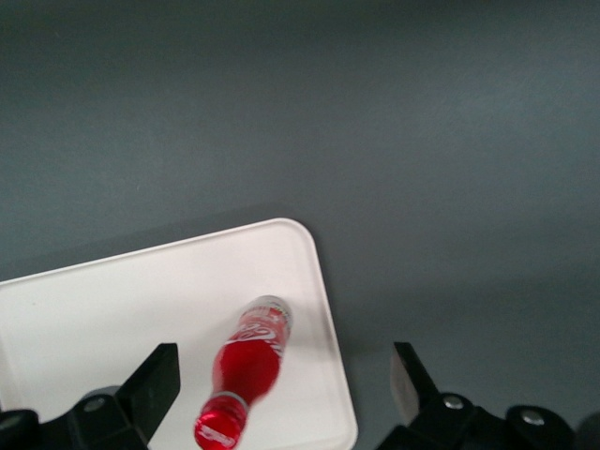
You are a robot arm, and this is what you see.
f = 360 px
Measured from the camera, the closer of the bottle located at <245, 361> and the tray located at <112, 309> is the bottle.
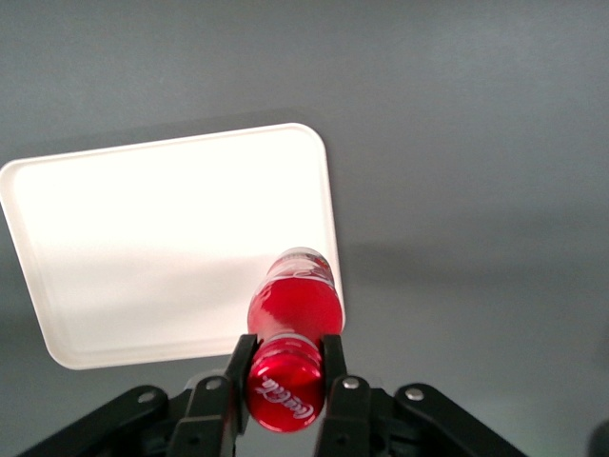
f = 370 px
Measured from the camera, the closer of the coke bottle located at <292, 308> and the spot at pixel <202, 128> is the coke bottle located at <292, 308>.
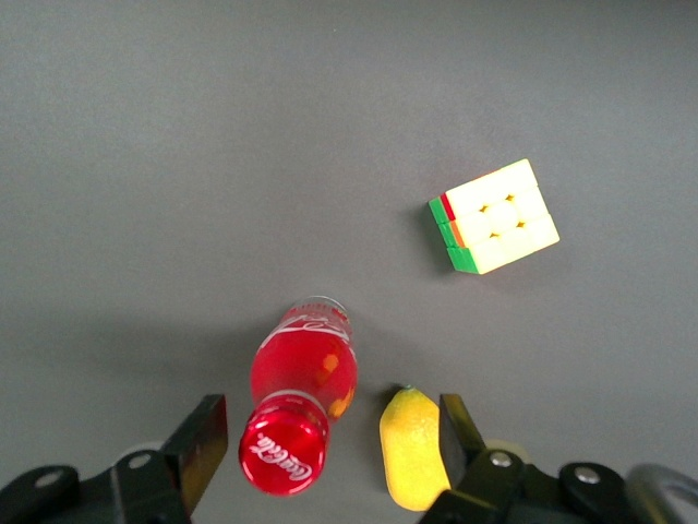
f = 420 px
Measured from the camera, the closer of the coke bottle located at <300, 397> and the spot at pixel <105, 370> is the coke bottle located at <300, 397>.
